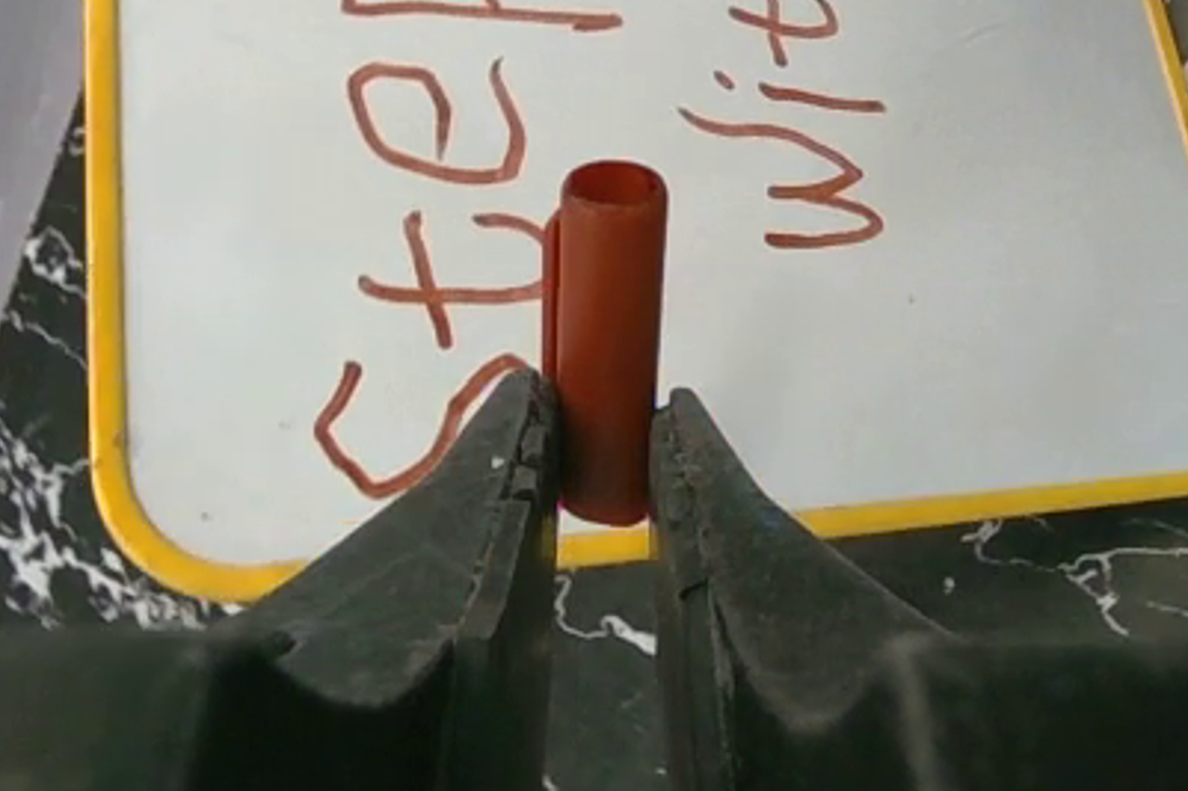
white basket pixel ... Not in this picture.
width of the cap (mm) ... 12
